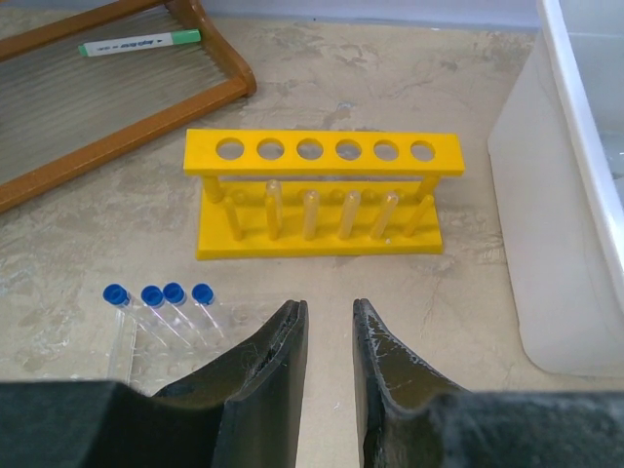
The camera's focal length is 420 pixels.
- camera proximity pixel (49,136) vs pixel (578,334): pixel (578,334)
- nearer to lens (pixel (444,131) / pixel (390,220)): pixel (390,220)
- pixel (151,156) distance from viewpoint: 44.1cm
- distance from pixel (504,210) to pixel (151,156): 36.6cm
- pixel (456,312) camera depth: 38.5cm
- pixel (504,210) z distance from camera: 41.9cm
